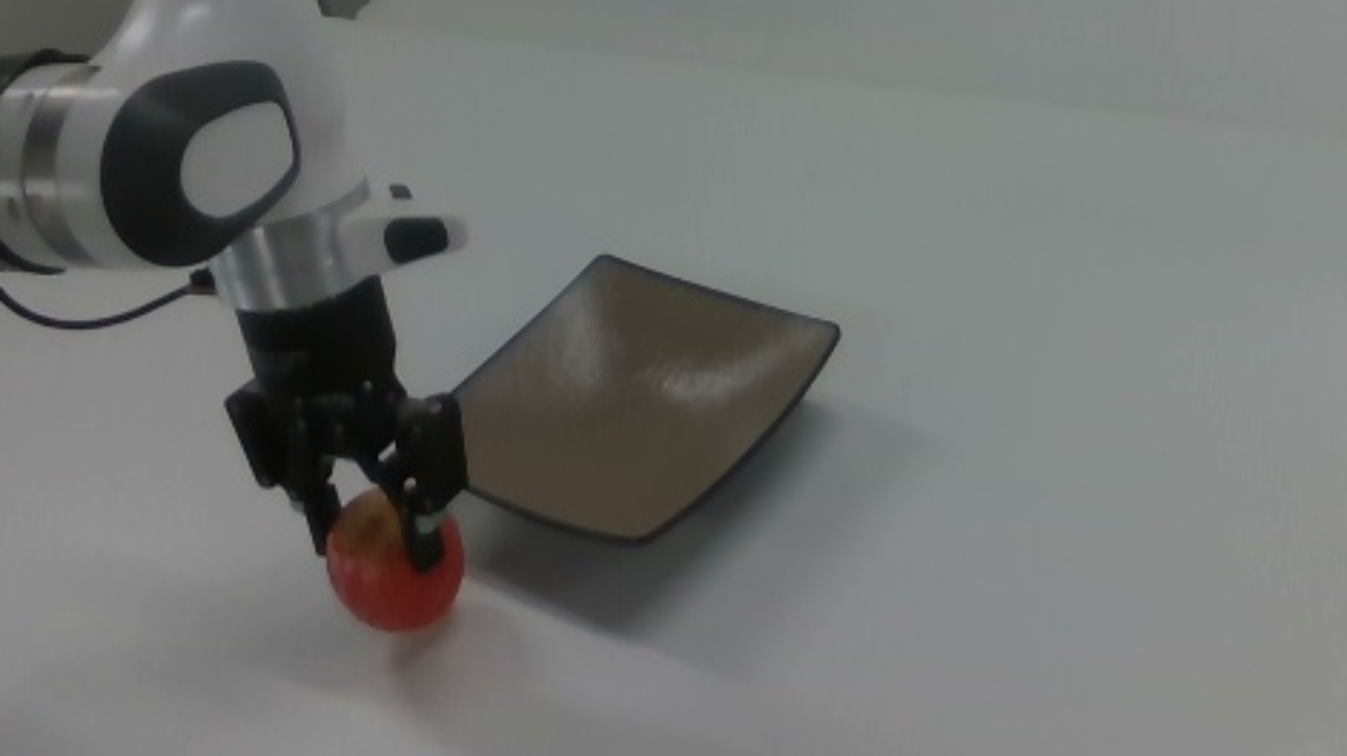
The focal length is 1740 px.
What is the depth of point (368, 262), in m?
0.885
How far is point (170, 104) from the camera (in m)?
0.764
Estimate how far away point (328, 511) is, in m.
0.985
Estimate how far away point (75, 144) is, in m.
0.755
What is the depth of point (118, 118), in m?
0.753
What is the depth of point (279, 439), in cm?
98.7
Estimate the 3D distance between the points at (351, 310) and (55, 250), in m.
0.159
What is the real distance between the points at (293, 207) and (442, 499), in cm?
17.9
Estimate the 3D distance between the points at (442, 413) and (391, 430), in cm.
3.3
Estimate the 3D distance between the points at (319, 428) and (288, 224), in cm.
13.9
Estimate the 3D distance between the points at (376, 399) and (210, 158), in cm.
19.3
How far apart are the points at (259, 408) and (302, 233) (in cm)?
15.3
